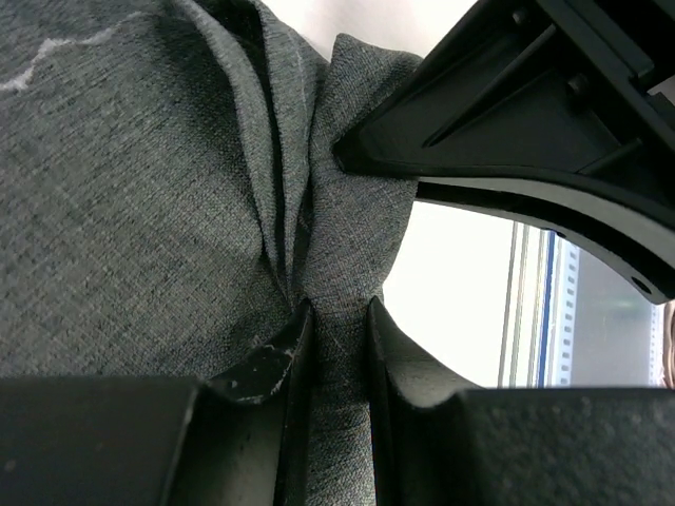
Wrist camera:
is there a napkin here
yes
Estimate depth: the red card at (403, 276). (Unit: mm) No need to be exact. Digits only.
red card not found
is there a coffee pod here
no
